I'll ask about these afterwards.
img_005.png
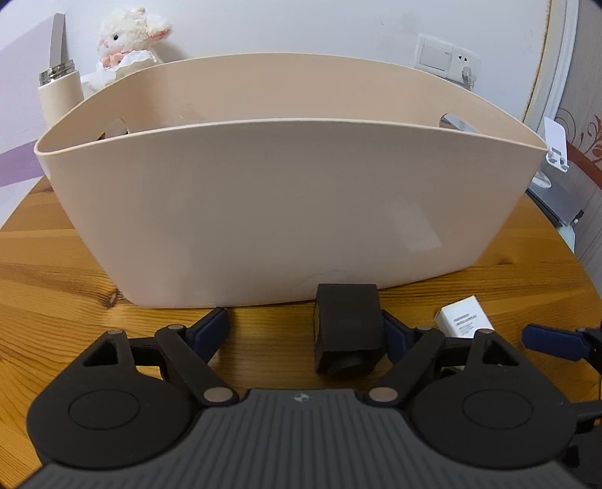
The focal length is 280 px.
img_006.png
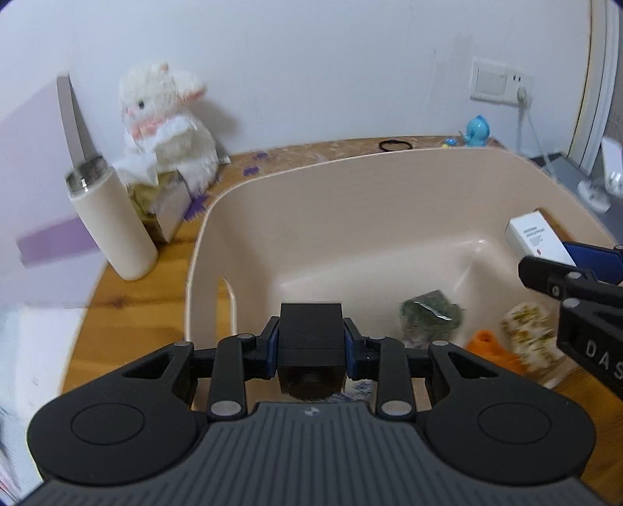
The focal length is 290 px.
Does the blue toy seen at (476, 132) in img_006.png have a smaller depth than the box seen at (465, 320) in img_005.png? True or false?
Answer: false
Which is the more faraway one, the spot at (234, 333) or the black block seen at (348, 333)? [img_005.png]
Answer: the spot at (234, 333)
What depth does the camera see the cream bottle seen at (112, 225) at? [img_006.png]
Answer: 0.264 m
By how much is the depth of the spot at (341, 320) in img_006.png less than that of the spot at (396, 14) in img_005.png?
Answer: 0.264 m
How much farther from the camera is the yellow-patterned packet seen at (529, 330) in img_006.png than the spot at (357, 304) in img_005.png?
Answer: 0.058 m
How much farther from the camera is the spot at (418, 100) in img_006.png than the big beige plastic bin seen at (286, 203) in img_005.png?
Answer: 0.370 m
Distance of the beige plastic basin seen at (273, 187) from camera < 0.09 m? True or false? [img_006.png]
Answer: false
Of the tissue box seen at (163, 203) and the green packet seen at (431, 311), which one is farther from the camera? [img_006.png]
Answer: the tissue box
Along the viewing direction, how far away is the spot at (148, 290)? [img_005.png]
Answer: 0.129 m
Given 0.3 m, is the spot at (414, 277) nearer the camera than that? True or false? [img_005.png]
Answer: true
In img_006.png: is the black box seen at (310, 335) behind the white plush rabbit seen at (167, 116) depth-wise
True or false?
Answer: false
